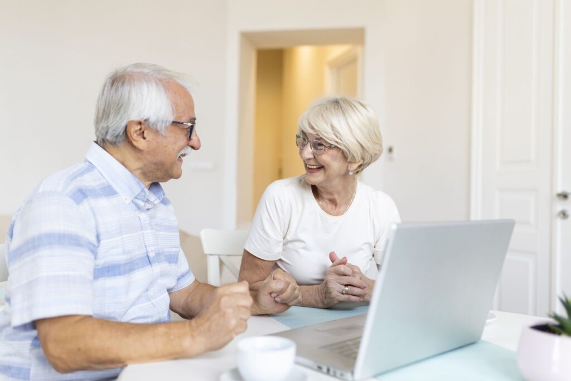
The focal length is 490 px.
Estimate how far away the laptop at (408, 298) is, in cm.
77.1
